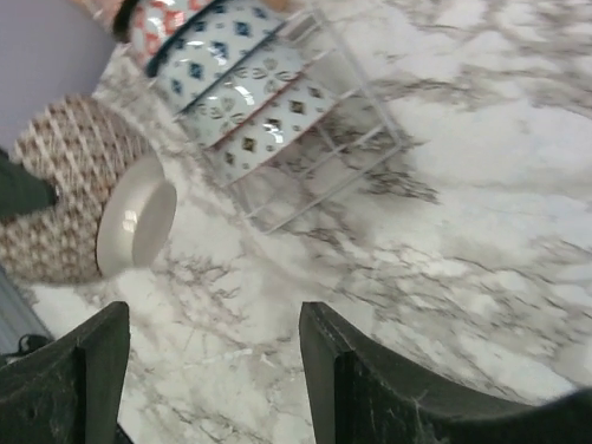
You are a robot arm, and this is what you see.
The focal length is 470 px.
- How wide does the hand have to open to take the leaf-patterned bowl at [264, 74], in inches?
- 1.3 in
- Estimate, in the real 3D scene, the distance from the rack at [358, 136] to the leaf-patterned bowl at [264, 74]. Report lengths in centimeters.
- 14.6 cm
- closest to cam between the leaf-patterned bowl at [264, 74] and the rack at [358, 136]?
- The leaf-patterned bowl
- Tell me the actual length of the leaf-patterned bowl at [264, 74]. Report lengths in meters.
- 0.103 m
